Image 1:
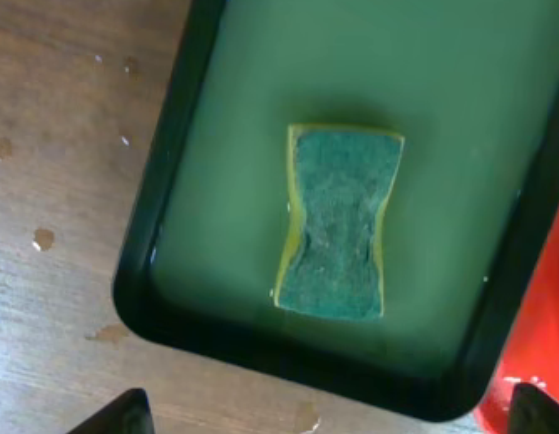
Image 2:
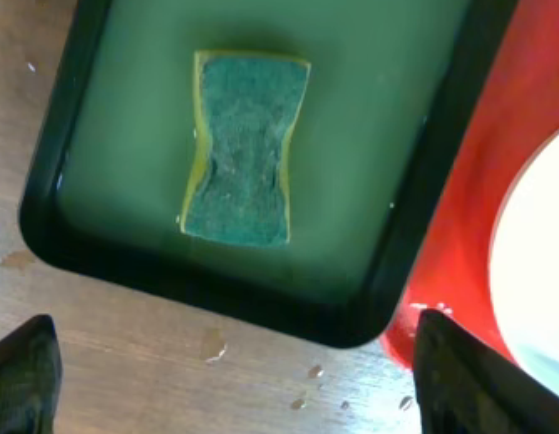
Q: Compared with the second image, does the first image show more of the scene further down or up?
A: up
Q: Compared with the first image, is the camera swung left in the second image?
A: no
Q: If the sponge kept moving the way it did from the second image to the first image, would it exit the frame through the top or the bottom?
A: the bottom
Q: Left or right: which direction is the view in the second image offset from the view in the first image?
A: right
